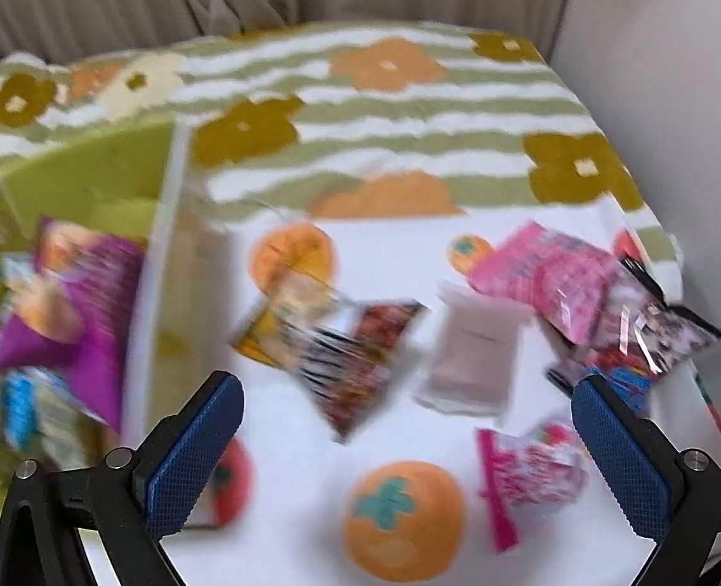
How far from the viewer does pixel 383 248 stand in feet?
1.255

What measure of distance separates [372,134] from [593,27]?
0.822 m

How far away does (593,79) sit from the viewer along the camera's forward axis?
2.925 feet

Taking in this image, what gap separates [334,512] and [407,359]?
0.453ft

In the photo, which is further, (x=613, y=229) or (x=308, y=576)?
(x=613, y=229)

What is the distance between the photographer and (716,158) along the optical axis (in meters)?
0.512

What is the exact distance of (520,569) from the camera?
21.8 centimetres

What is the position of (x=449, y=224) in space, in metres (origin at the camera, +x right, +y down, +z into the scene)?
(0.093, -0.072, 0.398)

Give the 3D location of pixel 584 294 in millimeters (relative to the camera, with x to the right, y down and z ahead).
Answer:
(184, 3, 284)

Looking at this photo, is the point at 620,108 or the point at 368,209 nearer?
the point at 368,209

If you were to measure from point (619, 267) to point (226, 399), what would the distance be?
0.310 metres

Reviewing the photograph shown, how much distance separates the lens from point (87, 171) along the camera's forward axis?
30.4 centimetres

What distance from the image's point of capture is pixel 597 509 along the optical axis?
236 millimetres

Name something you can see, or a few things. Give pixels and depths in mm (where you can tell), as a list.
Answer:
- green box (92, 176): 310 mm
- pale pink pouch (473, 352): 297 mm
- red-black pack (358, 367): 247 mm
- large pink pack (542, 270): 319 mm
- small pink pack (530, 472)

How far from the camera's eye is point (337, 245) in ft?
1.258

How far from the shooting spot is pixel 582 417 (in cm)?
9.7

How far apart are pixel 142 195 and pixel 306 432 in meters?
0.276

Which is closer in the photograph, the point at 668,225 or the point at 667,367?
the point at 667,367
